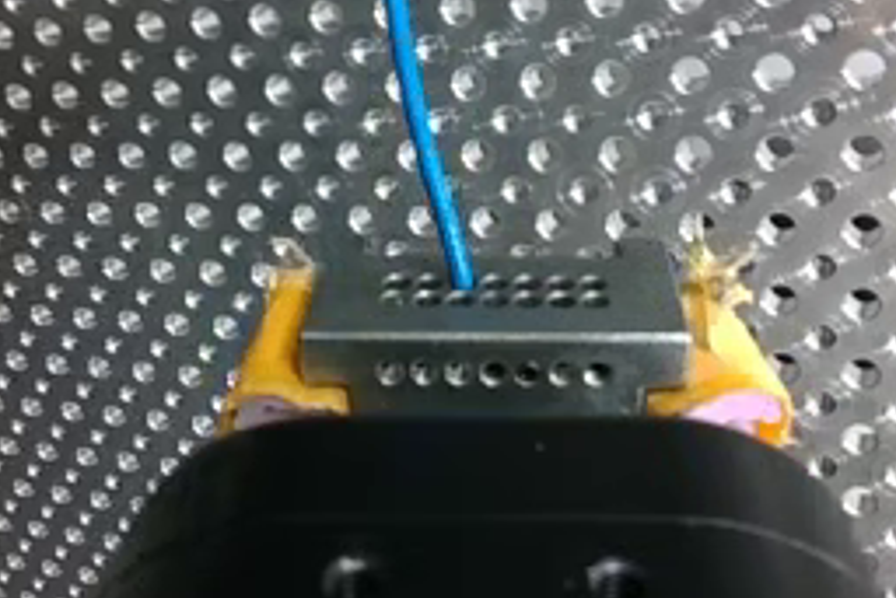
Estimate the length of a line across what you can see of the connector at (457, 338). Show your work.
True size ≈ 4.3 cm
Opposite edges: (298, 350), (682, 323)
Size in pixels = √((682 - 298)² + (350 - 323)²) = 385 px
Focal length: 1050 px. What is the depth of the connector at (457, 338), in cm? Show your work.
Depth = focal length × true size / size in pixels = 1050 × 4.3 / 385 = 11.7 cm
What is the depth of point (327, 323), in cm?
11.7
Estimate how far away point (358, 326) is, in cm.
11.7
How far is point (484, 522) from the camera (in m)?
0.079
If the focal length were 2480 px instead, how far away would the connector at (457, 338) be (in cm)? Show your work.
Depth = focal length × true size / size in pixels = 2480 × 4.3 / 385 = 27.7 cm
